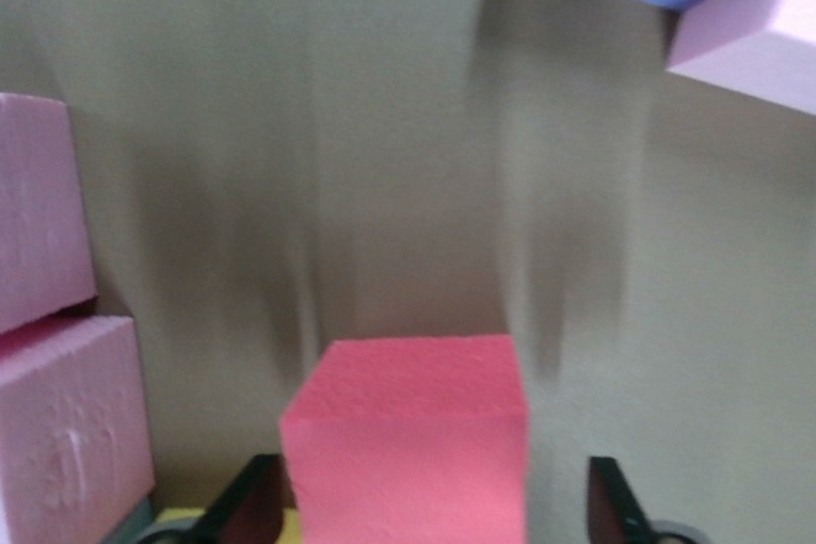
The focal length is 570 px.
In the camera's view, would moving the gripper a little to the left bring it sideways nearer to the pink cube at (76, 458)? yes
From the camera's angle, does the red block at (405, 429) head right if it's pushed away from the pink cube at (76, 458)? yes
